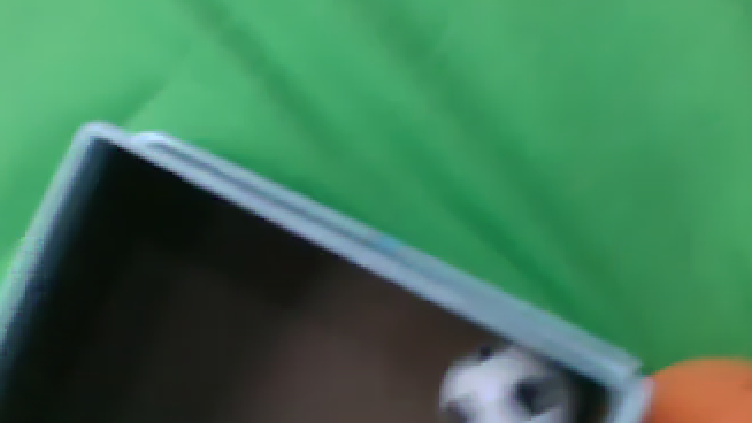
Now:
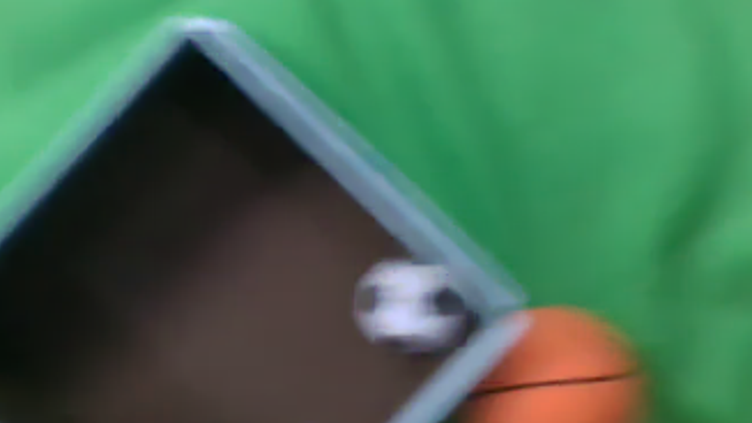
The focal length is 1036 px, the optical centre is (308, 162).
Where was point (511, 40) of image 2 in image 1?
[512, 61]
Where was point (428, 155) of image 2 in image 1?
[456, 227]
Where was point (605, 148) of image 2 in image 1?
[672, 153]
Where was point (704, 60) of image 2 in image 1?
out of view
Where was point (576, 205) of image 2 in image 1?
[660, 235]
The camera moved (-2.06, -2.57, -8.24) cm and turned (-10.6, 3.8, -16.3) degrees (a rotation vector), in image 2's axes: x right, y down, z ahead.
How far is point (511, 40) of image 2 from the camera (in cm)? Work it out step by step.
Match in image 1: (512, 61)
Lens distortion: small
Corrected for the turn = (512, 61) rotated by (10.6, -3.8, 16.3) degrees = (495, -79)
Parallax in y = -79 - 40 = -119 px
Pixels from centre = -79 - 162 = -241 px
Depth = (focal length * move down - pixels from centre * move ahead) / parallax = (1036 * (-2.57) - (-241) * (-8.24)) / (-119) = (-2662.52 - 1985.84) / (-119) = -4648.36 / (-119) = 39.1 cm
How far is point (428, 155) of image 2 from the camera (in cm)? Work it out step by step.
Match in image 1: (456, 227)
Lens distortion: small
Corrected for the turn = (456, 227) rotated by (10.6, -3.8, 16.3) degrees = (390, 67)
Parallax in y = 67 - 155 = -88 px
Pixels from centre = 67 - 162 = -95 px
Depth = (focal length * move down - pixels from centre * move ahead) / parallax = (1036 * (-2.57) - (-95) * (-8.24)) / (-88) = (-2662.52 - 782.8) / (-88) = -3445.32 / (-88) = 39.2 cm
